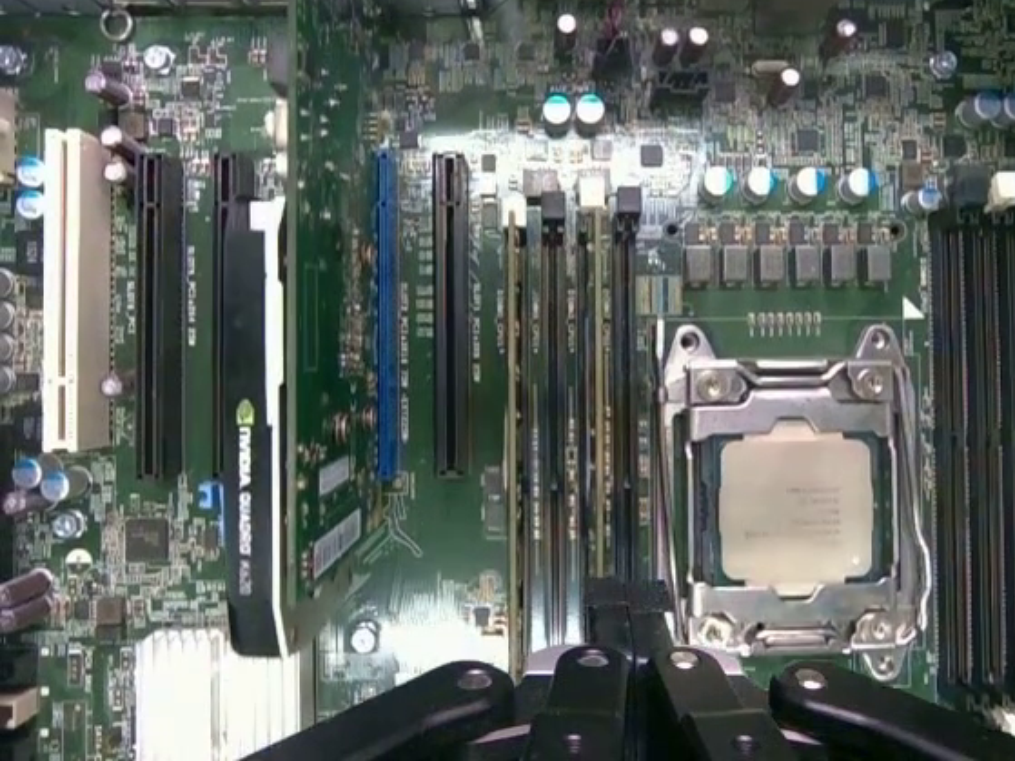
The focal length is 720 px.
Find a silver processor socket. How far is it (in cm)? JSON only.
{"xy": [792, 505], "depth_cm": 20.0}
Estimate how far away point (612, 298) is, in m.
0.20
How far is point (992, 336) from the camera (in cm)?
20.9
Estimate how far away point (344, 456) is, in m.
0.16
